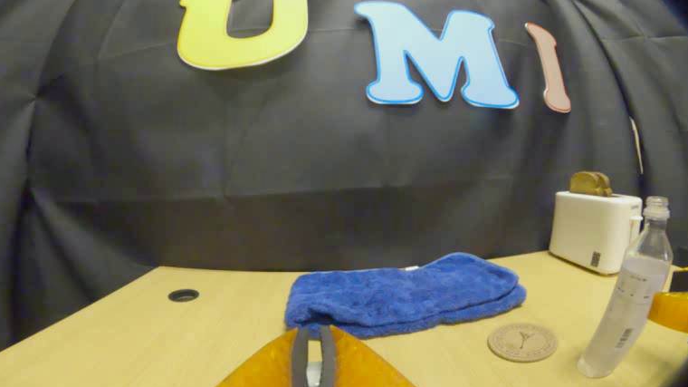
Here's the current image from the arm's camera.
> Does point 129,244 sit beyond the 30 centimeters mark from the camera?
Yep.
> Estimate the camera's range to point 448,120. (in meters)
It's roughly 0.60 meters from the lens.
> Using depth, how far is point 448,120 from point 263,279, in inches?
Straight line: 22 inches.
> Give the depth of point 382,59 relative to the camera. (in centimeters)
Roughly 57 centimeters.
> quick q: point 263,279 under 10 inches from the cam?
Nope.
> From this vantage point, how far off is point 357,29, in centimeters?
Maybe 57 centimeters.
